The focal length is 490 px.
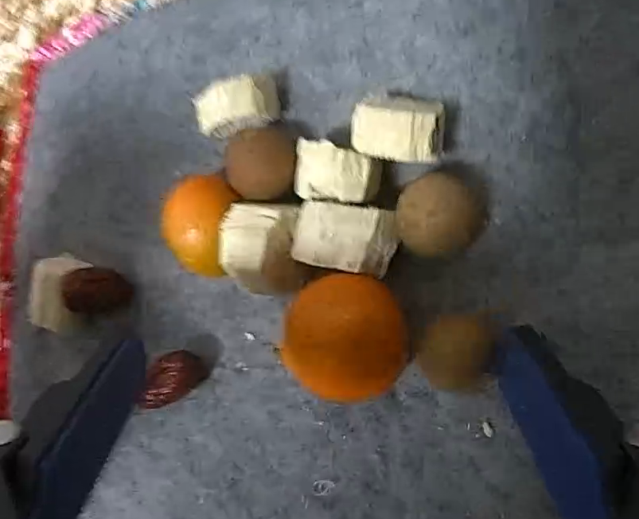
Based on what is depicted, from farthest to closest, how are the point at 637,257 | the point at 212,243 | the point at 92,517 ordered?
the point at 92,517, the point at 212,243, the point at 637,257

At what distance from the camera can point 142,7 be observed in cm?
19.1

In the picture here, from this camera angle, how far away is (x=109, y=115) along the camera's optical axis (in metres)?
0.20

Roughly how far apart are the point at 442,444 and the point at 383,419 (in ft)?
0.06

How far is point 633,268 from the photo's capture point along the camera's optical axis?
108 mm

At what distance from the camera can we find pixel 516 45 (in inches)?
4.75

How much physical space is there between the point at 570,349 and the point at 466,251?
0.04 metres

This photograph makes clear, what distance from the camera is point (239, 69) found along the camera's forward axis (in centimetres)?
16.7

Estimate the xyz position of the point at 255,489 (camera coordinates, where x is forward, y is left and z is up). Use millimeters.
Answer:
(149, 21, -77)

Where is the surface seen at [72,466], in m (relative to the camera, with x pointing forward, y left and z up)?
(0.076, 0.044, -0.039)

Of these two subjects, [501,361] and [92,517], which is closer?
[501,361]

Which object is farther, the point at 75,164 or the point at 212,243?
the point at 75,164

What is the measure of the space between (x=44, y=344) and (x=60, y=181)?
0.08 m

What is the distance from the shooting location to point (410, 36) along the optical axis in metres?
0.14

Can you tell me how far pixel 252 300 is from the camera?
0.529ft

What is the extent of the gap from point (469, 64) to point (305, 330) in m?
0.09

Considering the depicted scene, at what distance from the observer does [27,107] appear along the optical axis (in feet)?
0.76

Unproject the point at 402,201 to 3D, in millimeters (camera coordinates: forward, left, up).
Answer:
(124, -21, 15)

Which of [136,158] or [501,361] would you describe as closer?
[501,361]

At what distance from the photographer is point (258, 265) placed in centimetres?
13.6

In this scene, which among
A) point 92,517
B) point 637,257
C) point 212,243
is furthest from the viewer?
point 92,517

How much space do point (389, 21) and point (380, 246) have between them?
0.07 metres

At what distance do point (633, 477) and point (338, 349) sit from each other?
0.08 meters
